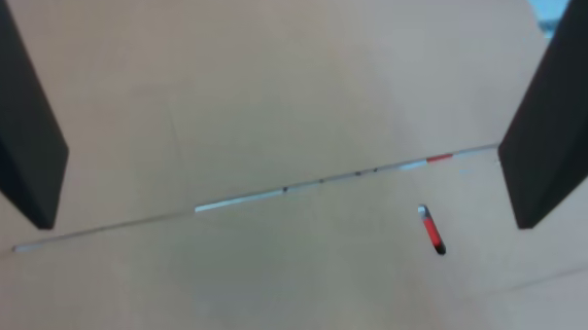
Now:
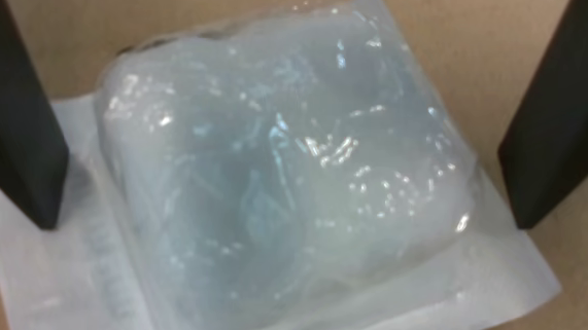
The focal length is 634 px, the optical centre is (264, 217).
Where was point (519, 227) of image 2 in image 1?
out of view
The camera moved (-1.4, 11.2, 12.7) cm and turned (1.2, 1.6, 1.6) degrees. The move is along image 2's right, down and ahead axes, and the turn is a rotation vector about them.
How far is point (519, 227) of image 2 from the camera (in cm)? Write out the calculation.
Match in image 1: out of view, so can't triangulate
Depth by eye: about 12.3 cm
